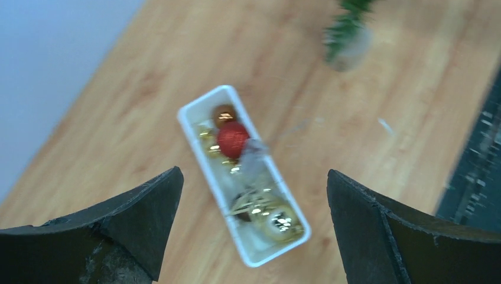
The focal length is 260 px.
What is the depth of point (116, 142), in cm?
50.7
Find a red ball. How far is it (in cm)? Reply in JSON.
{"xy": [234, 136], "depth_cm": 38.5}
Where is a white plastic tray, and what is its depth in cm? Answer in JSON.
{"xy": [258, 249], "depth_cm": 36.9}
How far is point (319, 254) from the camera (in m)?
0.386
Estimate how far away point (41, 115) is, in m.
0.515
